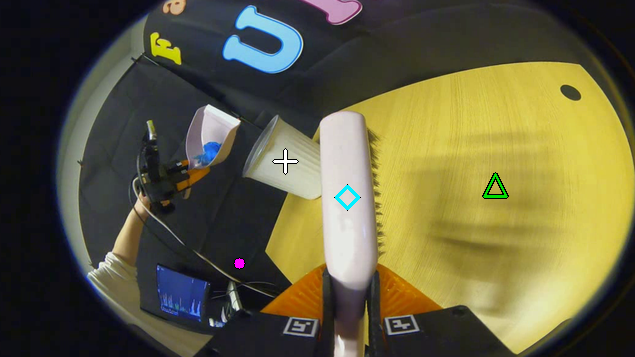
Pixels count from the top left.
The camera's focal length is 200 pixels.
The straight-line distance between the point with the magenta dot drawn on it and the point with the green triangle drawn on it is 134.5 centimeters.
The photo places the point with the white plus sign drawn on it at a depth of 50.2 centimeters.
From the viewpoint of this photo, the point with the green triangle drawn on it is 18.2 centimeters away.
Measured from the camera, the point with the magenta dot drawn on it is 110.3 centimeters away.
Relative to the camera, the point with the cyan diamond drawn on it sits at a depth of 11.2 centimeters.
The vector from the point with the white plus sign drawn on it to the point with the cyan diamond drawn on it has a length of 40.8 centimeters.
